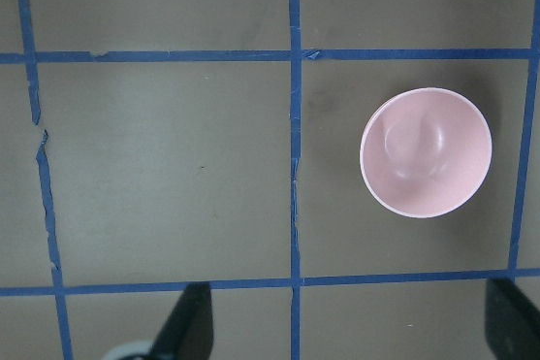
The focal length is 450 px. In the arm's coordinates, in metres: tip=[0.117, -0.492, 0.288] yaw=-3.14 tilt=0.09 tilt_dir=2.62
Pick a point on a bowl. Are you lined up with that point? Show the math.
Bowl: at (425, 148)
Spot straight below the gripper: (304, 144)
Offset right in the image ~ 0.120 m
Offset up in the image ~ -0.007 m
Image right, in the arm's axes = (cos(yaw), sin(yaw)) = (cos(-3.14), sin(-3.14)) = (-1.000, -0.002)
Image up, in the arm's axes = (-sin(yaw), cos(yaw)) = (0.002, -1.000)
Move = offset right * image right + offset up * image up = 0.120 * (-1.000, -0.002) + (-0.007) * (0.002, -1.000) = (-0.120, 0.007) m
New position = tip + move = (0.117, -0.492) + (-0.120, 0.007) = (-0.003, -0.485) m
Length of the move = sqrt((-0.120)**2 + 0.007**2) = 0.120 m
Lined up (within 0.02 m)? 0.120 >= 0.02, so no
